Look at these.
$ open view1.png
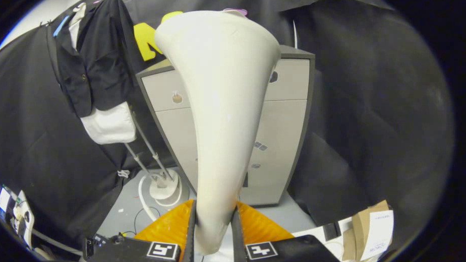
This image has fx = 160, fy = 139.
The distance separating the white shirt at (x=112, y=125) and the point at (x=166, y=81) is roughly 7 inches.
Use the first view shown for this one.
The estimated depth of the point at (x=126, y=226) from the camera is 17 inches.
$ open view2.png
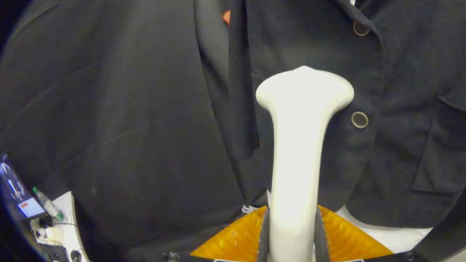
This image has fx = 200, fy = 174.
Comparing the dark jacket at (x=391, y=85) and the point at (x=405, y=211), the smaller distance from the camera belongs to the dark jacket at (x=391, y=85).
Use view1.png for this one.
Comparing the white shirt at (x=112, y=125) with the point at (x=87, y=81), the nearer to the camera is the point at (x=87, y=81).
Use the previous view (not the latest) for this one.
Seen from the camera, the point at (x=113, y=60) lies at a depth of 7 inches.
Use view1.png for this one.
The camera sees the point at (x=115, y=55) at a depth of 7 inches.
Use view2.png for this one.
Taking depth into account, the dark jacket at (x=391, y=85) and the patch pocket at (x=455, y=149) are 5 inches apart.
